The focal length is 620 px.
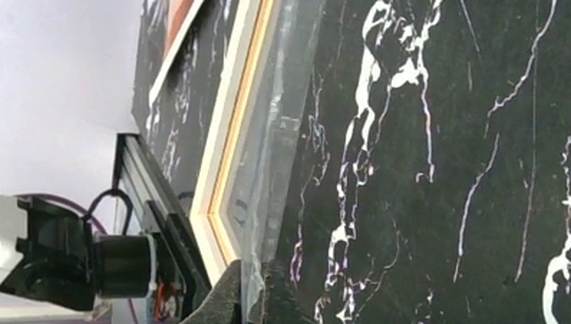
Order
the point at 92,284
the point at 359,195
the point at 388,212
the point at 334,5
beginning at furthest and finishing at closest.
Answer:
the point at 92,284
the point at 334,5
the point at 359,195
the point at 388,212

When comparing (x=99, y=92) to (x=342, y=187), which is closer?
(x=342, y=187)

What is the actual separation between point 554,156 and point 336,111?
0.138 metres

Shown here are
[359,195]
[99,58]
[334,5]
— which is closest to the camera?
[359,195]

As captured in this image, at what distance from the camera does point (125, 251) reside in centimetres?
59.0

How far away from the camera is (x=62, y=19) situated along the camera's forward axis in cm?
79.1

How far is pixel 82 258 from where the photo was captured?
1.829 feet

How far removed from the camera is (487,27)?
0.214 m

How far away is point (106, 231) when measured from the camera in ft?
3.001

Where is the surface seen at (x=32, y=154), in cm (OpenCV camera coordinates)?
(-34.0, -1.0, 83.6)

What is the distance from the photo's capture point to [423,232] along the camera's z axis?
0.778 feet

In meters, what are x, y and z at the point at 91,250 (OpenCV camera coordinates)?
(-0.181, 0.082, 0.573)

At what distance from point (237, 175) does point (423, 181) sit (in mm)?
214

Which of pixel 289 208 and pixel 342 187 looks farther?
pixel 289 208

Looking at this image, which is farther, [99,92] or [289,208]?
[99,92]

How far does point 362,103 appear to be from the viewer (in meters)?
0.285

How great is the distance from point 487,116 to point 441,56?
0.119 ft

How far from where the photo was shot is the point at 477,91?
216 mm

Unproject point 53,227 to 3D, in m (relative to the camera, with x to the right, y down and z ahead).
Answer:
(-0.208, 0.059, 0.553)

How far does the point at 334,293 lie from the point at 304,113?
0.099m

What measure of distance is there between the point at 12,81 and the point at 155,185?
0.269m

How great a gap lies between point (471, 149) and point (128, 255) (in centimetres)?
44.1

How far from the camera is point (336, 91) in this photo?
1.012 ft
